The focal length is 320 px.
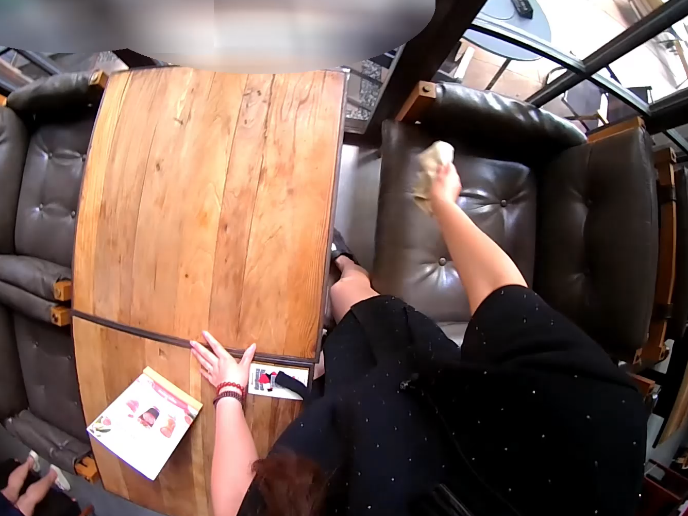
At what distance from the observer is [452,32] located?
1.613ft

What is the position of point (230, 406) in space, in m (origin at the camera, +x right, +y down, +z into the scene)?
(-0.183, 0.249, 0.462)

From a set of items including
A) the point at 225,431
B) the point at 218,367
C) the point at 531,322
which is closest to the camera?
the point at 531,322

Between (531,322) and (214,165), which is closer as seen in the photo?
(531,322)

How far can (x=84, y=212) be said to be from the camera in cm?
54.8

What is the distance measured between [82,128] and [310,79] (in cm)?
93.7

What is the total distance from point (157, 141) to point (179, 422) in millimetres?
592

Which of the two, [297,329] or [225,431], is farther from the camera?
[297,329]

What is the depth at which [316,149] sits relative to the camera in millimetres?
600

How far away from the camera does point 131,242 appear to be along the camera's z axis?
0.566 meters

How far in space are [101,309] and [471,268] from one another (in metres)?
0.745

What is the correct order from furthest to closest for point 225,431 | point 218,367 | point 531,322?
point 218,367 > point 225,431 > point 531,322

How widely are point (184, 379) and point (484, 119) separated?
0.981 metres

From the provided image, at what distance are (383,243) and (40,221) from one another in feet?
3.834

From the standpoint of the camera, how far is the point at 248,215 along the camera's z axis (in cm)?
58.9

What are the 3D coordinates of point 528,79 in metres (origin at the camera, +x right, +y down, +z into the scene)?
(1.203, -1.099, 1.533)

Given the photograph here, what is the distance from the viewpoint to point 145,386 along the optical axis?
1.751 ft

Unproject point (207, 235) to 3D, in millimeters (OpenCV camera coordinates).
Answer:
(-267, -42, 582)

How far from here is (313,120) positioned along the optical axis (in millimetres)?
595

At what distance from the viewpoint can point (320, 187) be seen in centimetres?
60.3

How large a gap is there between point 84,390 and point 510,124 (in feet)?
4.504

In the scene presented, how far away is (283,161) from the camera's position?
59.4 centimetres
